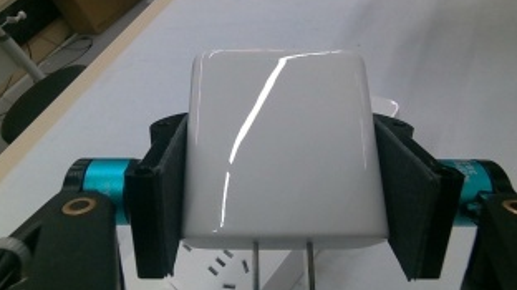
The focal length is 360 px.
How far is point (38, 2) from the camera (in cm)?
233.6
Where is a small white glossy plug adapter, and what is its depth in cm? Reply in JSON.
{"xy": [282, 189], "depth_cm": 8.7}
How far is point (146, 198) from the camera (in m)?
0.073
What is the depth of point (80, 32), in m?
2.504
